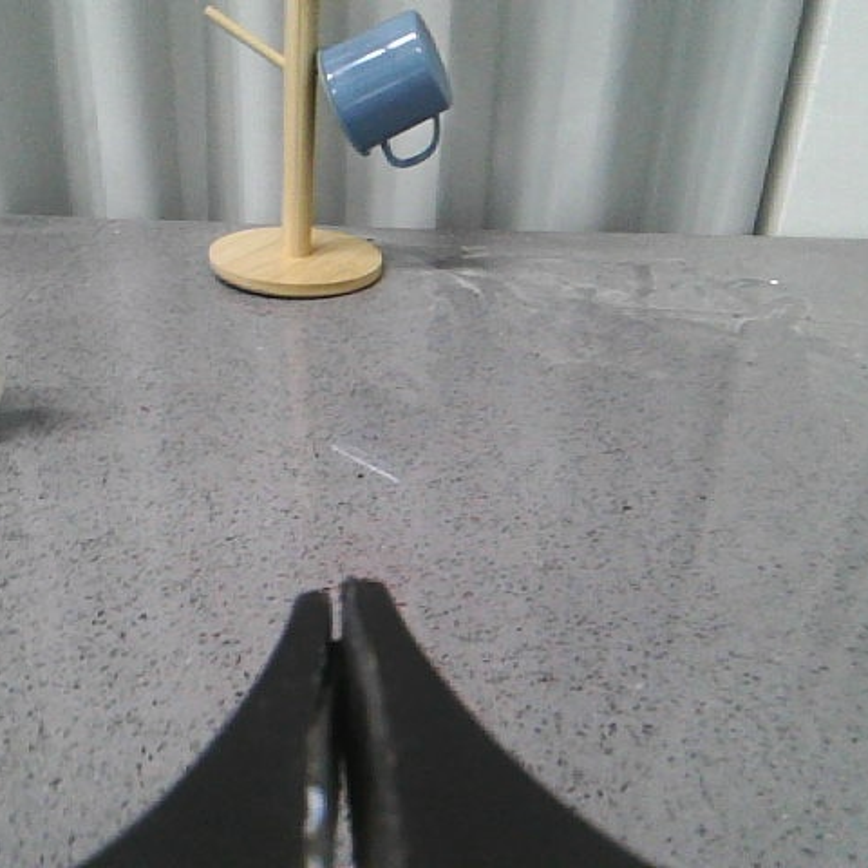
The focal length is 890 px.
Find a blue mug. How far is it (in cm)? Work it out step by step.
Location: (384, 76)
Edges: (339, 120), (446, 72)
Size in pixels = √((446 - 339)² + (120 - 72)²) = 117 px
Physical size ≈ 7.6 cm
Depth = focal length × physical size / size in pixels = 890 × 7.6 / 117 = 57.8 cm
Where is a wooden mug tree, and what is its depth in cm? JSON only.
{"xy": [292, 261], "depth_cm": 63.5}
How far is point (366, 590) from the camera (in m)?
0.110
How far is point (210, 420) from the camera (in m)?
0.444
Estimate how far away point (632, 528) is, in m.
0.366
